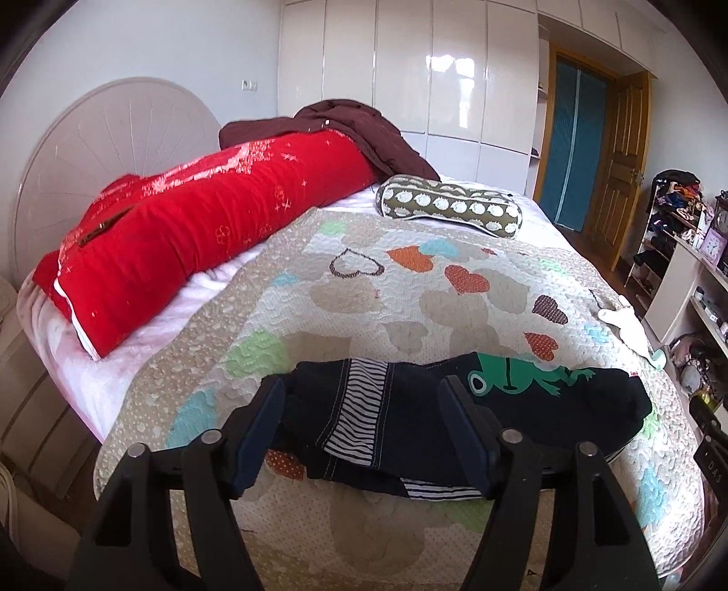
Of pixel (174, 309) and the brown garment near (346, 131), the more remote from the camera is the brown garment near (346, 131).
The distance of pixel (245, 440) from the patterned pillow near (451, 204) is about 75.0 cm.
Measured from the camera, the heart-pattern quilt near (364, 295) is 44.9 cm away.
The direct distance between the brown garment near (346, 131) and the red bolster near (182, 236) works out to 67.4 cm.
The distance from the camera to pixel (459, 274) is 50.2 cm.
